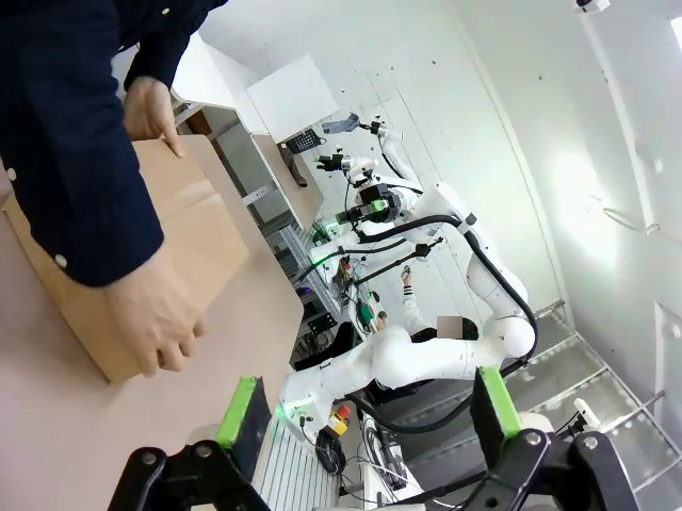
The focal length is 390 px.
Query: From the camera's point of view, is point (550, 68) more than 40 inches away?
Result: Yes
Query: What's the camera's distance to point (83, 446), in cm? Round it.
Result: 30 centimetres
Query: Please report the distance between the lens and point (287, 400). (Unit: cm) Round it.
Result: 99 centimetres
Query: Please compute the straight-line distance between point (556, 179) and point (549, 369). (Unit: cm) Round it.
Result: 186 centimetres
